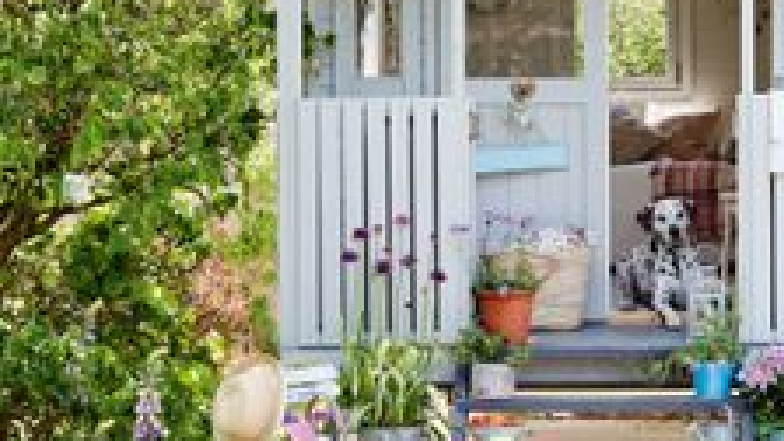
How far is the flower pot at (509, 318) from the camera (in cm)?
1099.2
